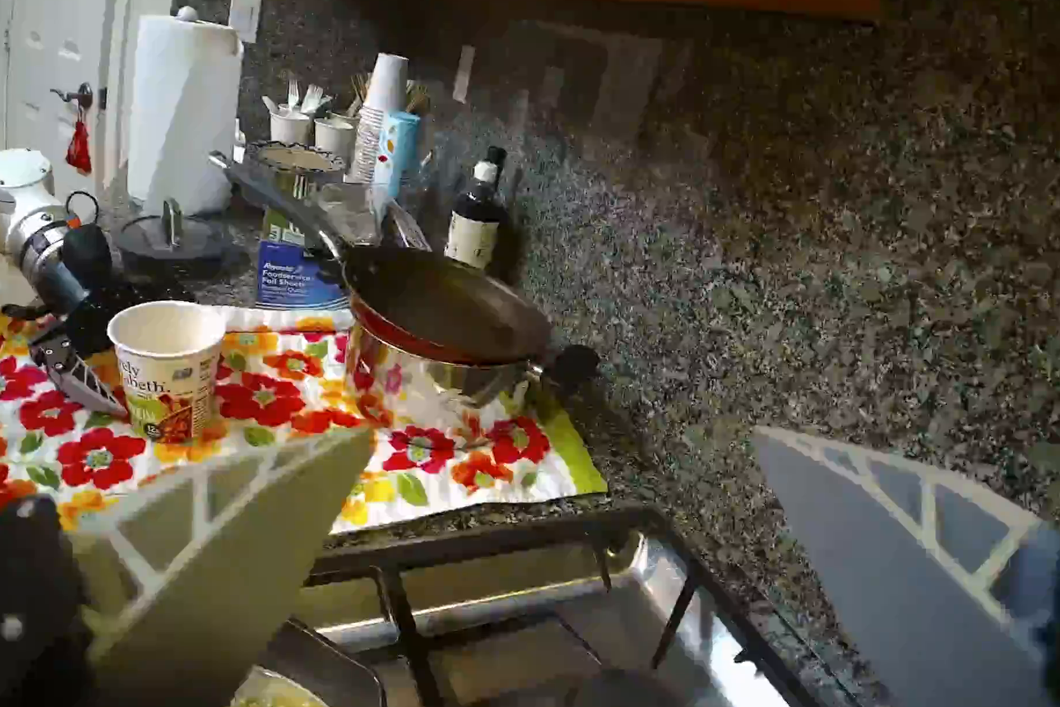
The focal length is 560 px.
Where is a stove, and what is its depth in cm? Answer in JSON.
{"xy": [586, 702], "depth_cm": 31.3}
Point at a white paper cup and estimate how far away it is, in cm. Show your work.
Position in the image: (184, 358)
Edge pixels: (118, 364), (214, 377)
Span in the image = √((214 - 118)² + (377 - 364)²) = 97 px
Physical span ≈ 7.4 cm
Distance = focal length · physical span / span in the image = 560 · 7.4 / 97 = 42.7 cm
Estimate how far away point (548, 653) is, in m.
0.34
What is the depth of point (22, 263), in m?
0.45
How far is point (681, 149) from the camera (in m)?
0.58
